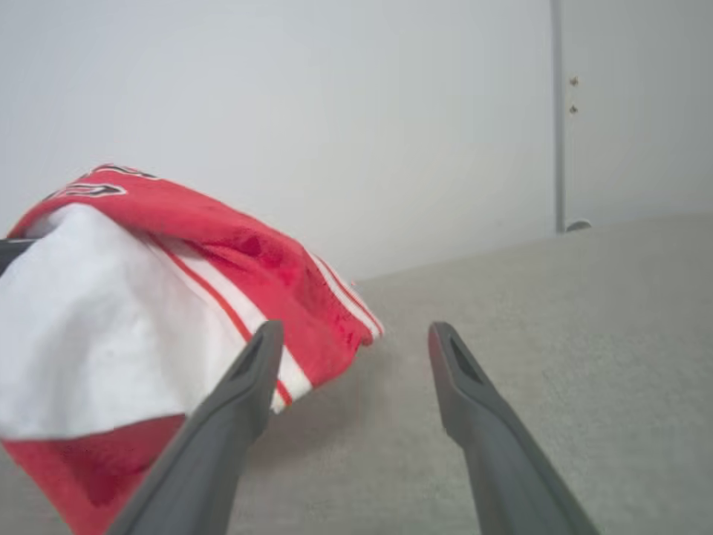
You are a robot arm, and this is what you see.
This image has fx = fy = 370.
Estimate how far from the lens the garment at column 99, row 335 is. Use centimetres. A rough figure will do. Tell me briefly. About 13 centimetres from the camera.
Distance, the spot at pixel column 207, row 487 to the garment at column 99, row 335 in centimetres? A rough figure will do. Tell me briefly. It's about 10 centimetres.
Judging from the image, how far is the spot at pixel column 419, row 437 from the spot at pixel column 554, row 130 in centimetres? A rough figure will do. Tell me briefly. About 50 centimetres apart.
